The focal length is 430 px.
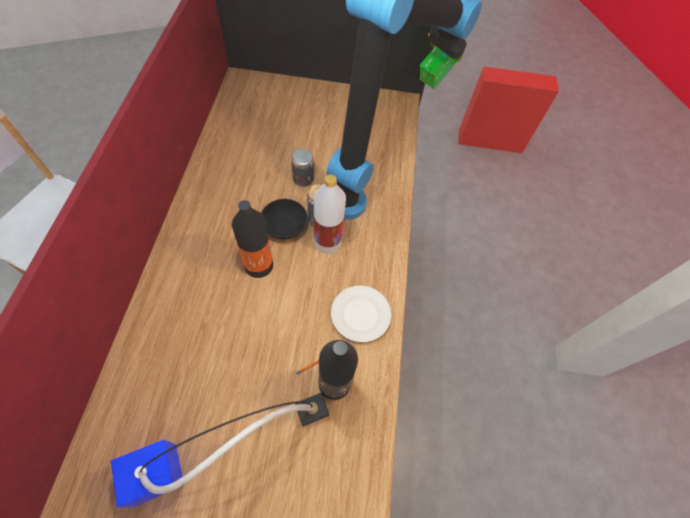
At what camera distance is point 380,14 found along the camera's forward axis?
86.5 cm

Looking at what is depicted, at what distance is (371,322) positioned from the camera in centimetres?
124.4

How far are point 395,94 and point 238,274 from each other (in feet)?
3.247

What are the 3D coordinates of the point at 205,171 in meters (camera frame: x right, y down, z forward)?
(-0.484, -0.304, 1.486)

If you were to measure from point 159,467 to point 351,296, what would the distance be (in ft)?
2.115

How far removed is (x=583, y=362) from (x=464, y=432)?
0.648 meters

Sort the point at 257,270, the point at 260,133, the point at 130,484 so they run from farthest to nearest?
the point at 260,133 > the point at 257,270 > the point at 130,484

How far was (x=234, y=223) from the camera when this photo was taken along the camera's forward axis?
1095mm

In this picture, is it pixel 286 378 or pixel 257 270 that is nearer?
pixel 286 378

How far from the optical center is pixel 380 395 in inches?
45.19

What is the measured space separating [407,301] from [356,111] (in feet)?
4.487

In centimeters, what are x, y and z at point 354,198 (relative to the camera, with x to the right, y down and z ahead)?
(2.9, -19.2, 137.2)

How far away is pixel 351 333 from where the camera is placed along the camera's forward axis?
1.216m

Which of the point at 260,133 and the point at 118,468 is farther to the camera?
the point at 260,133

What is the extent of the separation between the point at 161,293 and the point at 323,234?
504 millimetres

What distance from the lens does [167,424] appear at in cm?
108.2

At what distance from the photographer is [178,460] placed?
1038 millimetres

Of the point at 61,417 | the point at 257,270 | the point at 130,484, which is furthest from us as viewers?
the point at 257,270

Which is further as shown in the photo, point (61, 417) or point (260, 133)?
point (260, 133)

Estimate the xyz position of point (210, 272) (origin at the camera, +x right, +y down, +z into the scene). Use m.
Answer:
(-0.410, 0.041, 1.297)

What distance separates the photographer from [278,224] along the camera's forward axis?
1.391 m

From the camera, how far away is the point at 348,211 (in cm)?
139.4

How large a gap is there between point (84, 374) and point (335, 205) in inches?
29.93
